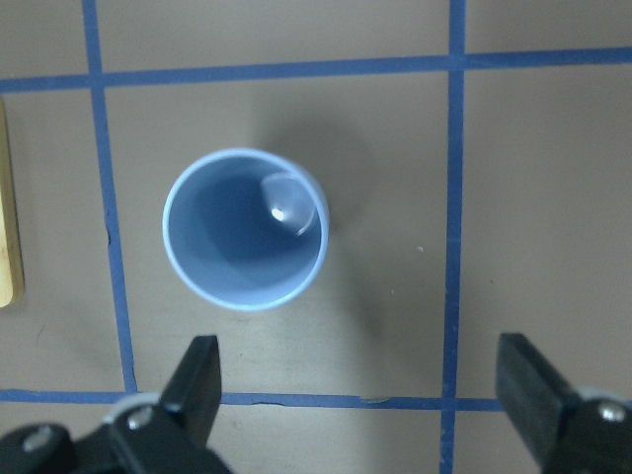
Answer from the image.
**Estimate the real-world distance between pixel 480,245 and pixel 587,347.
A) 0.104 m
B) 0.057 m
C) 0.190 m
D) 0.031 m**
A) 0.104 m

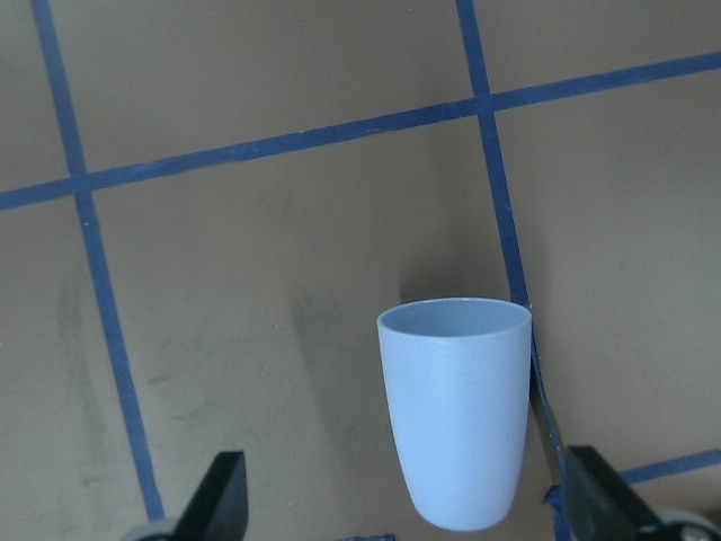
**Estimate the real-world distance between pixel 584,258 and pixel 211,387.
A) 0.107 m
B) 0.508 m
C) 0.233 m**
C) 0.233 m

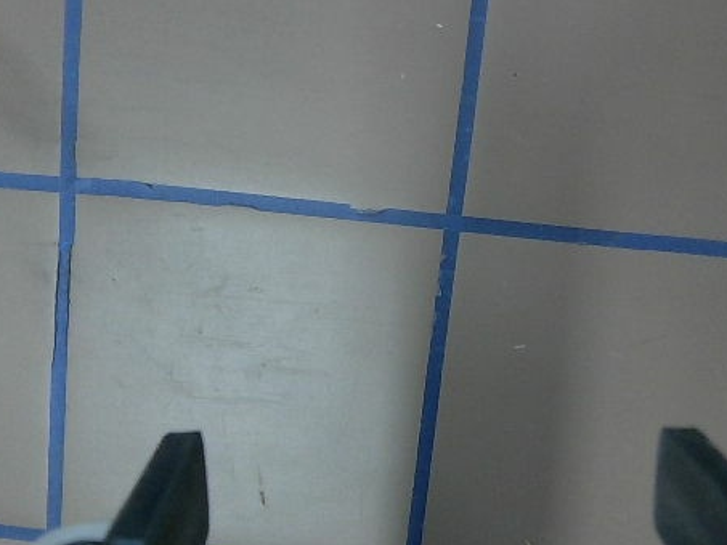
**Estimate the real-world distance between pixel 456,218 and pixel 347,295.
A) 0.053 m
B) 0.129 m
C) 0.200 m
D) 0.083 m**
D) 0.083 m

